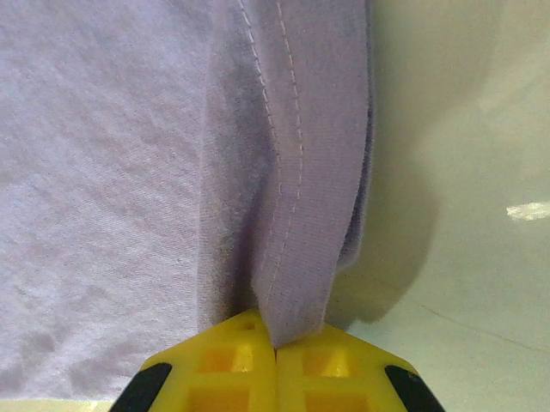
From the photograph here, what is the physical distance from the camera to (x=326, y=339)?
0.074 m

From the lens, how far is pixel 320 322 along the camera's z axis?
0.250ft

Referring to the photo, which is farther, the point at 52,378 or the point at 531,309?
the point at 52,378

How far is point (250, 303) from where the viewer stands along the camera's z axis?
103mm

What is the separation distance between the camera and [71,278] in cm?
13.1

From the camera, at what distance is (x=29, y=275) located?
5.41 inches

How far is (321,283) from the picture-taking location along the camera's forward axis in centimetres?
7.5

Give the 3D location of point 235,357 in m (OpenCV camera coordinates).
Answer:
(-0.008, 0.033, 0.073)

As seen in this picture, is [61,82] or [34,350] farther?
[34,350]

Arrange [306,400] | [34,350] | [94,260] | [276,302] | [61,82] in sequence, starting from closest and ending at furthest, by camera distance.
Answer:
[306,400] → [276,302] → [61,82] → [94,260] → [34,350]

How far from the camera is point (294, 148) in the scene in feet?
0.250

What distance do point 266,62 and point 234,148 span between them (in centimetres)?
2.2

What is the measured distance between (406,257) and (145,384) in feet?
0.213

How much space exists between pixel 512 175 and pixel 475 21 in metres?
0.032

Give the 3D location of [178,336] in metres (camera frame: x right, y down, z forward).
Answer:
(-0.035, 0.049, 0.126)

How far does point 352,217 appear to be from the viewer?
0.080 m

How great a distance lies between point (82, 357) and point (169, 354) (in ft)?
0.373
